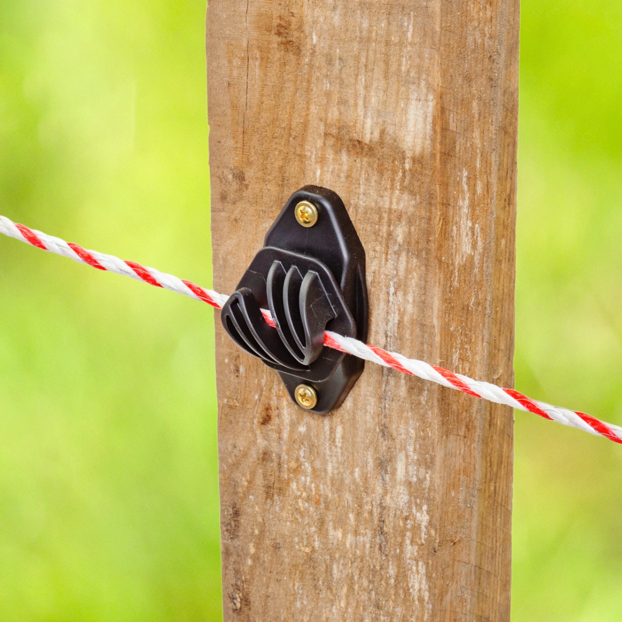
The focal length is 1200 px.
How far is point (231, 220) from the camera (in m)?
0.438
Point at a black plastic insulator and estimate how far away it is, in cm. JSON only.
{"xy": [305, 299], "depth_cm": 40.4}
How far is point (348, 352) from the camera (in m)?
0.408
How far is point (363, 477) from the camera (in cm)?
43.0
